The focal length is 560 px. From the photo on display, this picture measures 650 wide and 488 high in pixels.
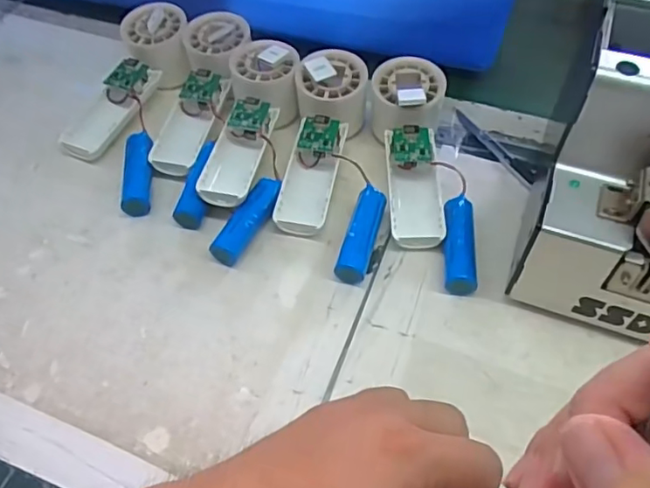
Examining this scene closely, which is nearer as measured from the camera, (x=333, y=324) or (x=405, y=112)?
(x=333, y=324)

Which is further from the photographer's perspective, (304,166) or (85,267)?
(304,166)

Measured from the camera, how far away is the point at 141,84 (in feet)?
1.556

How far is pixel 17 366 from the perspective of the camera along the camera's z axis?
1.157 ft

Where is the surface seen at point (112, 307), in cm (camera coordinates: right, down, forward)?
(-14.2, 4.2, 37.5)

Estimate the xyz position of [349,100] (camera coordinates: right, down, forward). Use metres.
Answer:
(0.020, -0.113, 0.442)

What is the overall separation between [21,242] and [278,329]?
20.2 centimetres

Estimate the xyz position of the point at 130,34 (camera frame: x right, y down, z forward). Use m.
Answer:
(-0.167, -0.179, 0.481)

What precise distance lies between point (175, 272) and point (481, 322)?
8.36 inches

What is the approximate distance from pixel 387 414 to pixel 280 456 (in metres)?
0.052

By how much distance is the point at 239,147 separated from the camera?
43.9 cm

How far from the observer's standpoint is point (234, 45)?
1.558ft

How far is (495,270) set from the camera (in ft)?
1.289

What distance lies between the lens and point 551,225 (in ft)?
1.040

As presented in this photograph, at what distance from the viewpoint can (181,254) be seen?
15.89 inches

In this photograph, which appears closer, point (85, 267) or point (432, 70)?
point (85, 267)

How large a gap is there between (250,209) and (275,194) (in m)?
0.026

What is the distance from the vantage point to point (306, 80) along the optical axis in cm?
44.6

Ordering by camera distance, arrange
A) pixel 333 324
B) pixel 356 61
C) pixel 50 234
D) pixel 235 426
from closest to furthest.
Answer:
pixel 235 426
pixel 333 324
pixel 50 234
pixel 356 61

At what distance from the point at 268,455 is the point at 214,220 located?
228 mm

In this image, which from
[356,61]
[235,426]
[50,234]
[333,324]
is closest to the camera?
[235,426]

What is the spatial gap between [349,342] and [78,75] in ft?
1.185

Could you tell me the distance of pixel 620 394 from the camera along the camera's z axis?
0.538 ft
